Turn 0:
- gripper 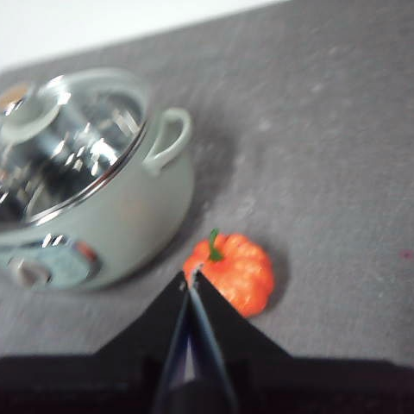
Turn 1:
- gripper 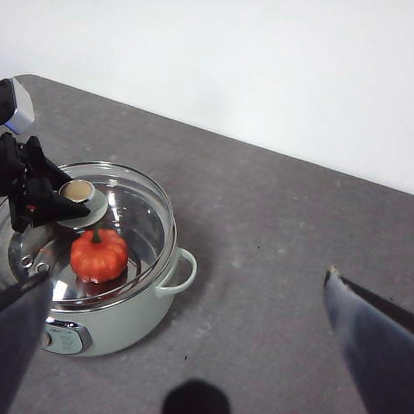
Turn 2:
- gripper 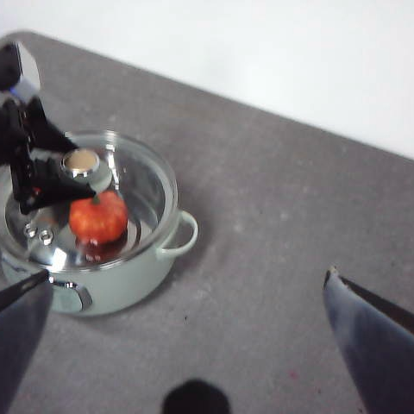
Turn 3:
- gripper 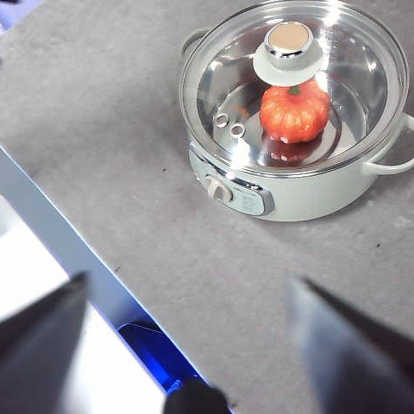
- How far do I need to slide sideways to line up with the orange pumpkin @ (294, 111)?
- Right: 12.0cm
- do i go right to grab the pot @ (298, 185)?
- Yes
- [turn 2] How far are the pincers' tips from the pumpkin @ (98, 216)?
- Approx. 41.3cm
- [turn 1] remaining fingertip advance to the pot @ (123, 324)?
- Approx. 28.1cm
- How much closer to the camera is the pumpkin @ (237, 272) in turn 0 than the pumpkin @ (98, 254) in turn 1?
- 20.8cm
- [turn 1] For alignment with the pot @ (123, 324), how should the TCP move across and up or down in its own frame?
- Left: 8.2cm / down: 23.8cm
